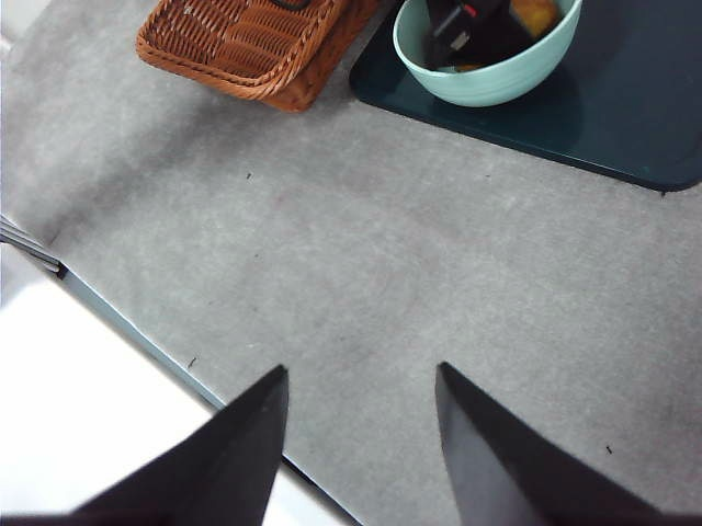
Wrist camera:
fingertip proximity the bowl located at (x=494, y=77) or the plate located at (x=614, y=122): bowl
